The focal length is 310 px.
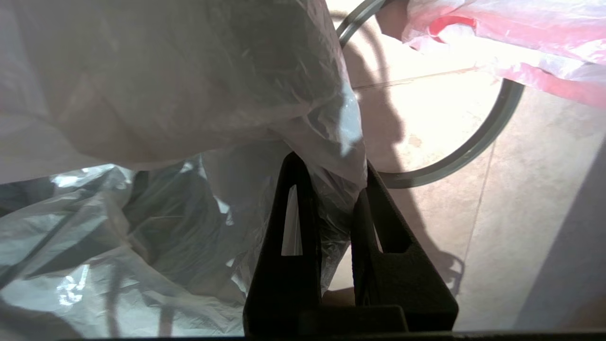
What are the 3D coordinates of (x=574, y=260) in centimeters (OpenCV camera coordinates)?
(51.5, 17.0, 57.5)

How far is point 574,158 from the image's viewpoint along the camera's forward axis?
0.439 m

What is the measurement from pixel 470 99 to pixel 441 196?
0.150 meters

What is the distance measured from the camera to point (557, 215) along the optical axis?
0.503 meters

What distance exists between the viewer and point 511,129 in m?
0.396

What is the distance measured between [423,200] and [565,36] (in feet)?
0.978

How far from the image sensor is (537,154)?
0.426m

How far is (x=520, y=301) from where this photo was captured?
2.083 feet

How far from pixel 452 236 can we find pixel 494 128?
19.8cm

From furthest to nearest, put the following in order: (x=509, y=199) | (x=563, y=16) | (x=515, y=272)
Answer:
(x=515, y=272) > (x=509, y=199) > (x=563, y=16)

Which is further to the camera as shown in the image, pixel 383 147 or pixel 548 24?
pixel 383 147

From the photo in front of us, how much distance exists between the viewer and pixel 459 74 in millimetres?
341

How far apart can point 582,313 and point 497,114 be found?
0.627 metres

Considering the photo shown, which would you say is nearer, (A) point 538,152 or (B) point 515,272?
(A) point 538,152

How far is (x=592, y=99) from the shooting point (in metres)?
0.284

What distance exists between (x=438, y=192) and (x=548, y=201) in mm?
198

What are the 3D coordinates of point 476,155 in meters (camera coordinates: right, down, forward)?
(0.232, -0.022, 0.411)

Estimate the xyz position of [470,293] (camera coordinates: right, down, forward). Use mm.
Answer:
(327, 241, 595)

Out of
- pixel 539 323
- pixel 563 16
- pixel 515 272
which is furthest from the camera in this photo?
pixel 539 323

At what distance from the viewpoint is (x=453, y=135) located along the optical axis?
38.8cm

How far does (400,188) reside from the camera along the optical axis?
1.389 ft

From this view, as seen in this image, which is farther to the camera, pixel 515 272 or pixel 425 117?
pixel 515 272

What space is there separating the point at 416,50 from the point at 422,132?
0.340 ft
